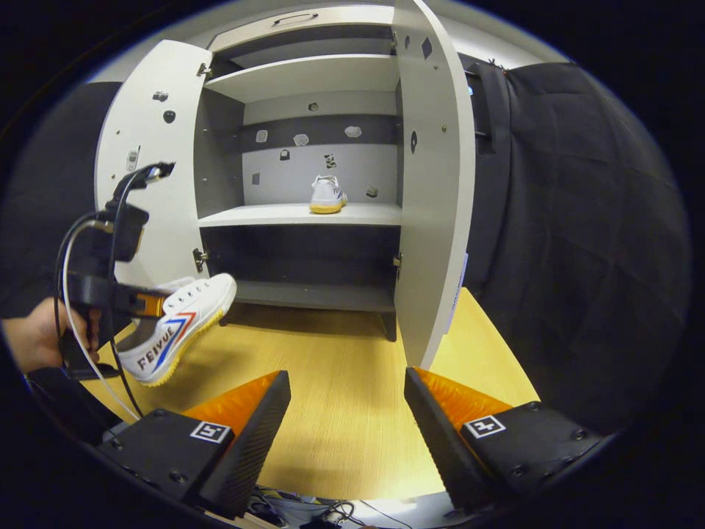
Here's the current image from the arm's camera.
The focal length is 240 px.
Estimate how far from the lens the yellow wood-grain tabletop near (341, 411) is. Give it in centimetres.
~36.2 centimetres
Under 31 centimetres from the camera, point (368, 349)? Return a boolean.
false
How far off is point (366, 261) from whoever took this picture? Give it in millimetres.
~754 millimetres
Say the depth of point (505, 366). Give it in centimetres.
~45.2 centimetres
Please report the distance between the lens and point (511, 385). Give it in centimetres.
~38.3 centimetres
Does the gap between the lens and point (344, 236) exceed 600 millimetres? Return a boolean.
true
